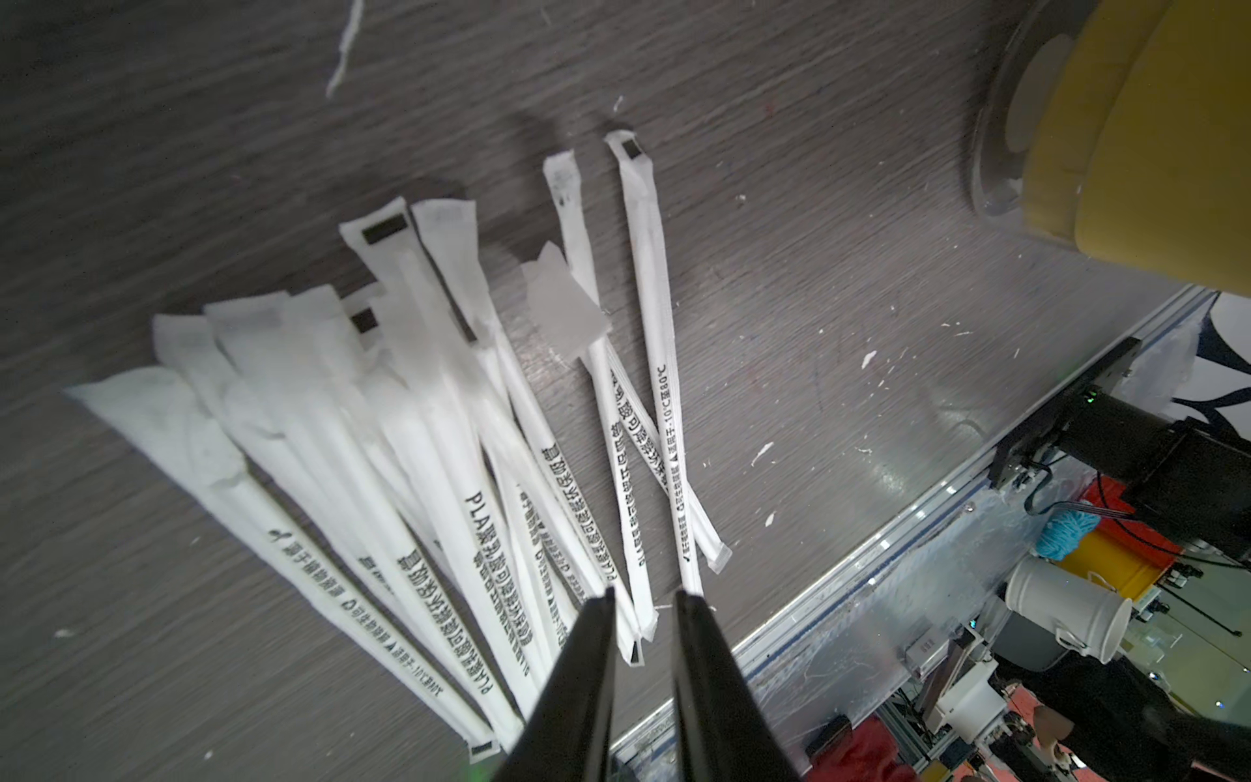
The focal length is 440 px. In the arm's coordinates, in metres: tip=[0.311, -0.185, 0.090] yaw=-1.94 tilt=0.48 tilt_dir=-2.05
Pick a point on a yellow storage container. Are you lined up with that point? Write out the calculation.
Yellow storage container: at (1150, 136)
Where the gripper would land: (545, 441)
Error right in the picture ≈ 0.200 m
Error up in the picture ≈ 0.083 m
Picture right, in the arm's axes = (cos(yaw), sin(yaw)) = (cos(-1.94), sin(-1.94)) = (-0.361, -0.933)
Picture up, in the arm's axes = (-sin(yaw), cos(yaw)) = (0.933, -0.361)
Move = error right · picture right + error up · picture up = 0.200 · (-0.361, -0.933) + 0.083 · (0.933, -0.361) = (0.005, -0.217) m
New position = tip + move = (0.311, -0.185) + (0.005, -0.217) = (0.316, -0.402) m
Distance to move = √(0.005² + (-0.217)²) = 0.217 m
Lined up (within 0.02 m)? 0.217 ≥ 0.02, so no
